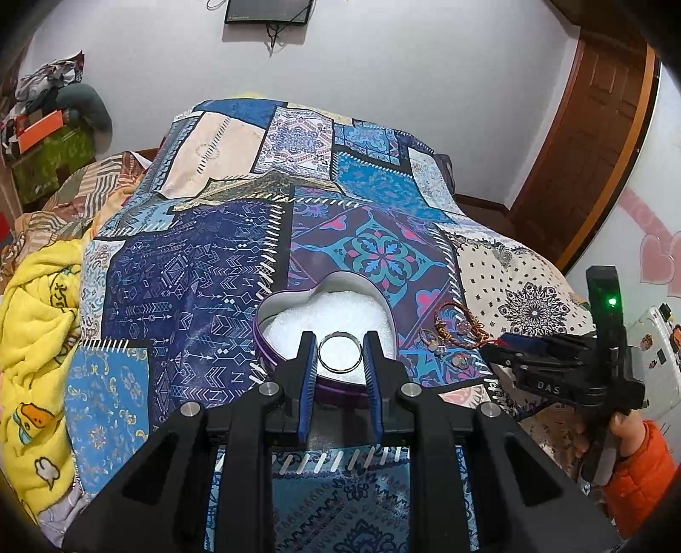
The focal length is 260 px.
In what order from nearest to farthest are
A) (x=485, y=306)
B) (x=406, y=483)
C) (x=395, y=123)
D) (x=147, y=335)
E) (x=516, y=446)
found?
1. (x=516, y=446)
2. (x=406, y=483)
3. (x=147, y=335)
4. (x=485, y=306)
5. (x=395, y=123)

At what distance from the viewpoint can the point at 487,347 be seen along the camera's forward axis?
22.6 cm

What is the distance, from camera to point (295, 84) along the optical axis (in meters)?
1.075

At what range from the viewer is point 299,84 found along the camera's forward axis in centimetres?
108.1

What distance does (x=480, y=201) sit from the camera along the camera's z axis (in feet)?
6.199

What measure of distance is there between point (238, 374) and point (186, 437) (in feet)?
0.372

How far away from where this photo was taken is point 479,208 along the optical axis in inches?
74.34

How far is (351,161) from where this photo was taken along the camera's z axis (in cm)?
59.1

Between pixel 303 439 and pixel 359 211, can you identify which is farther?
pixel 359 211

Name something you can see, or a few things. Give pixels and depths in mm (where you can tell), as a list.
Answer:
- yellow blanket (38, 297)
- ring (340, 352)
- white wall (425, 64): 1056 mm
- brown wooden door (596, 141)
- dark flat panel (267, 10)
- orange box (41, 127)

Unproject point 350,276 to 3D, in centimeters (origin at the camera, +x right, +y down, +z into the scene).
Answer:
(0.7, 0.2, 20.9)

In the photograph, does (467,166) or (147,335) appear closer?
(147,335)

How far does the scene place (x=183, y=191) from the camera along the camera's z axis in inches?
14.76

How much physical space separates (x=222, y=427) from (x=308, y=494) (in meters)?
0.096

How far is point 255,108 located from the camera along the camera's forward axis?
0.574 m

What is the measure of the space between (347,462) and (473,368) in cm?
14.9

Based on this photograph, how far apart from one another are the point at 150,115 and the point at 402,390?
1642 mm

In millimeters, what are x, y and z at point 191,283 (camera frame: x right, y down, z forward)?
(-126, 7, 194)
